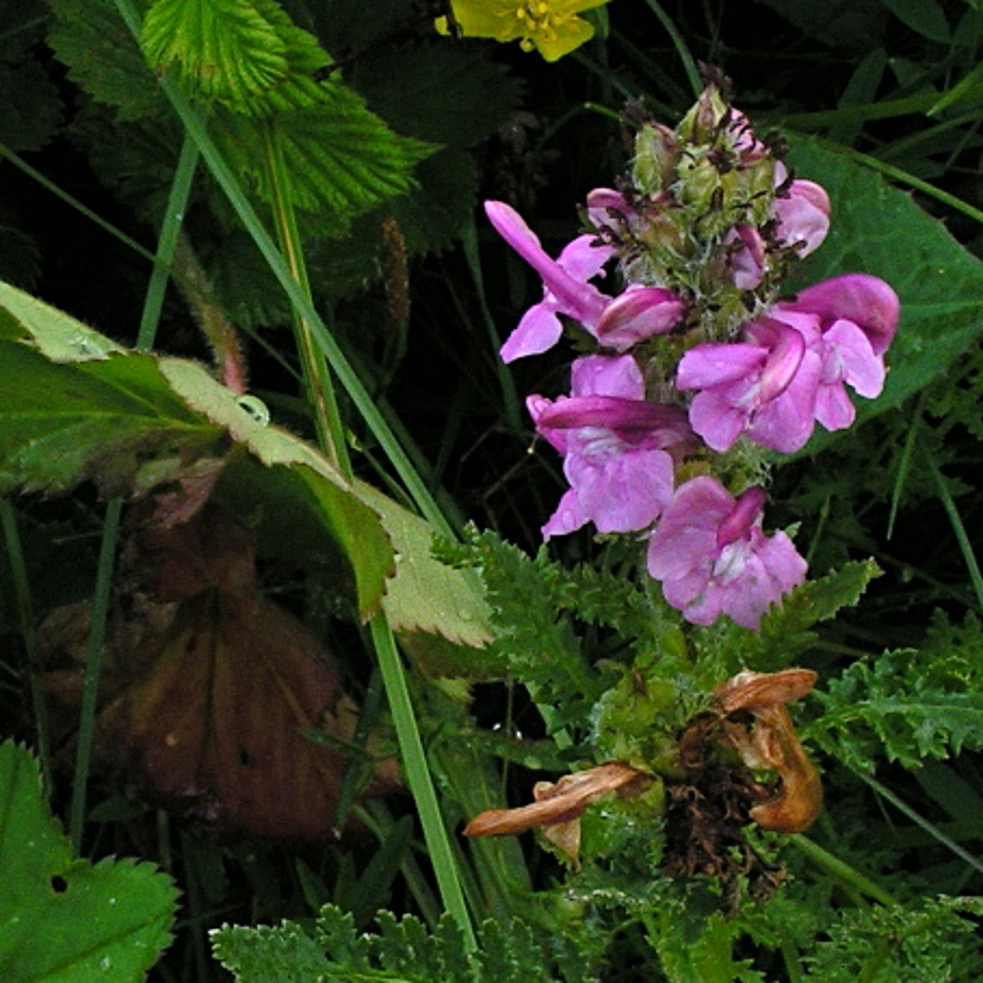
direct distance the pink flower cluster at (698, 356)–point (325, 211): 5 inches.
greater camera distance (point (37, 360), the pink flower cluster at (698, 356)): Point (37, 360).
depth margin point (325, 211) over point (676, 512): 4 inches.
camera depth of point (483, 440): 17 inches.
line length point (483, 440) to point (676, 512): 6 inches.
